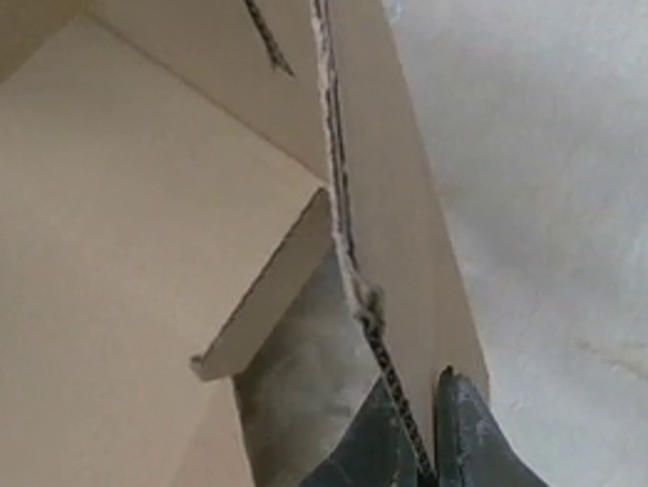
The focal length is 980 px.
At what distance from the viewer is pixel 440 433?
116 mm

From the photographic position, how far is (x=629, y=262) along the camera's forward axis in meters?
0.291

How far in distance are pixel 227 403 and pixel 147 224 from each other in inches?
2.69

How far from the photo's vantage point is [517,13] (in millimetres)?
320

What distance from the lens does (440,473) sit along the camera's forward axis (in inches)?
4.04

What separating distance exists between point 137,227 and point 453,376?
0.221 m

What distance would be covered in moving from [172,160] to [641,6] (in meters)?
0.163

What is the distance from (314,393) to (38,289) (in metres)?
0.113

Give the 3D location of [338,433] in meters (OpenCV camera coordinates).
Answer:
(0.005, 0.062, 0.321)

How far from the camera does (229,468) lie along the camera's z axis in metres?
0.317

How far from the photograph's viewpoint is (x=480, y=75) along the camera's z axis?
12.66 inches

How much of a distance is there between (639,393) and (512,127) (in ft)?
0.308

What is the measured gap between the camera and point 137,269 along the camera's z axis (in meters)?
0.347

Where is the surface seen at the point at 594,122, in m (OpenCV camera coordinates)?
(0.085, -0.038, 0.303)

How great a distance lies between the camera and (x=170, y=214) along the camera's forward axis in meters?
0.340

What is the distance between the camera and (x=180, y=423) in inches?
13.14

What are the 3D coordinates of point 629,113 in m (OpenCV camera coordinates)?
(0.096, -0.041, 0.299)
